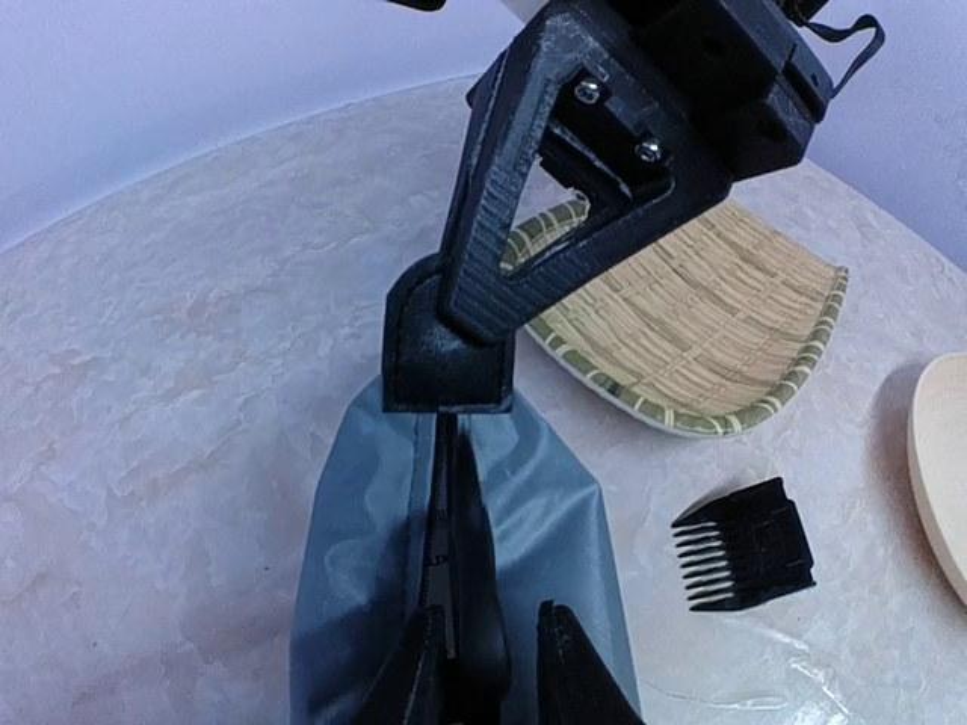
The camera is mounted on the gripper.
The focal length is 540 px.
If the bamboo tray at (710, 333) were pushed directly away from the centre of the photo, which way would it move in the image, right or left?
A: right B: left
A
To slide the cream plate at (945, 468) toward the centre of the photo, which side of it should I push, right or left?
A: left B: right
B
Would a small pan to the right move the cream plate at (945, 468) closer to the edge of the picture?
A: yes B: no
B
